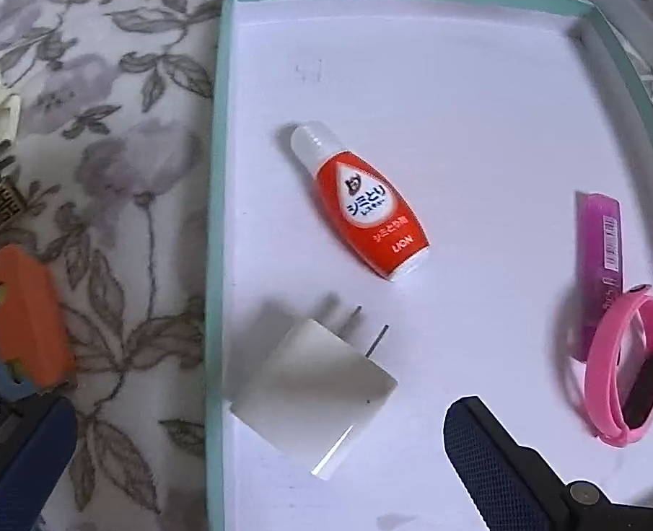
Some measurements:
Is the surface at (301, 395) set back farther from the camera than the surface at (61, 81)? Answer yes or no. No.
The surface at (330, 287) or the surface at (339, 484), which one's closer? surface at (339, 484)
So how far away from us is the surface at (266, 459) in this picture (cm)? 15.7
How much distance separates the camera from the surface at (300, 363) (cm)? 14.3
